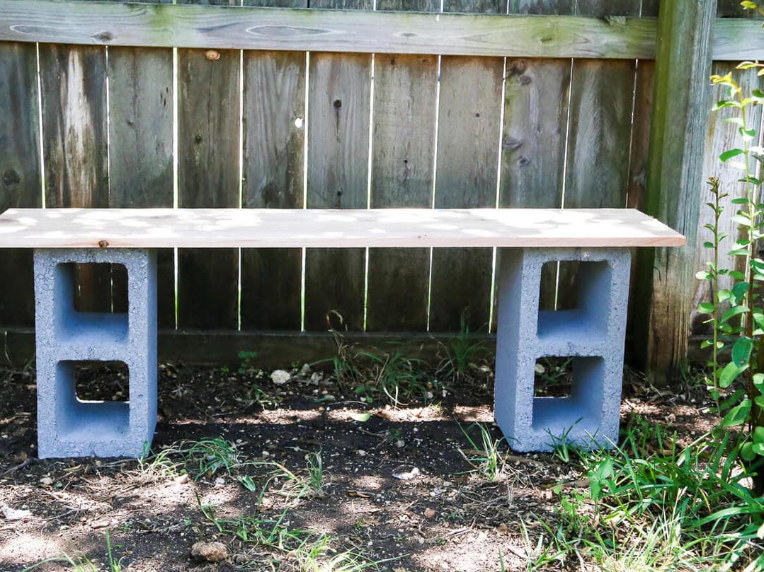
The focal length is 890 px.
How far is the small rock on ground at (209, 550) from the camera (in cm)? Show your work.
Opposite edges: (189, 552), (228, 552)
Actual span ≈ 9.5 cm
Apparent span = 228 - 189 = 39 px
Distance = focal length × actual span / apparent span = 890 × 9.5 / 39 = 216.8 cm
